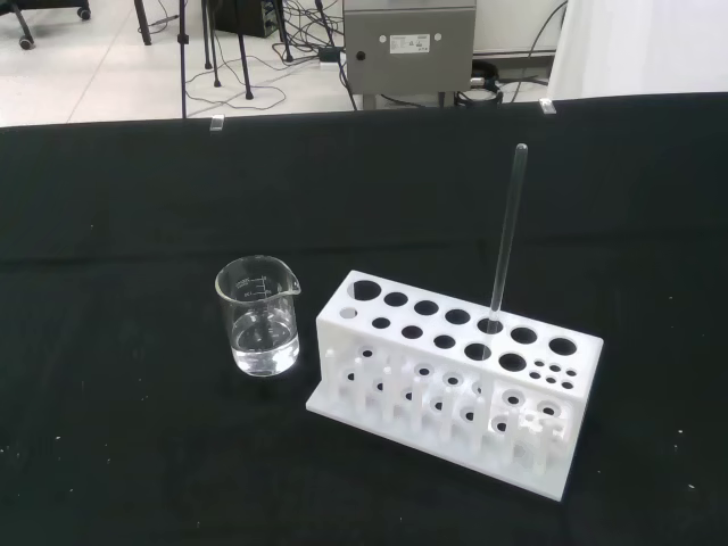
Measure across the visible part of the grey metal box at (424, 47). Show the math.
True size ≈ 43.5 cm
Edges: (346, 47), (472, 47)
Size in pixels = 472 - 346 = 126 px
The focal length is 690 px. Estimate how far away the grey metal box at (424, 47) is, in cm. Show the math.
Depth = focal length · true size / size in pixels = 690 · 43.5 / 126 = 238.2 cm
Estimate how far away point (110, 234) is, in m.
0.844
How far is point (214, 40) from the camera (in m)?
2.993
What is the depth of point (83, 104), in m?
2.736
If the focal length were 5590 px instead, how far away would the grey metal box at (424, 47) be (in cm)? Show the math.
Depth = focal length · true size / size in pixels = 5590 · 43.5 / 126 = 1929.9 cm
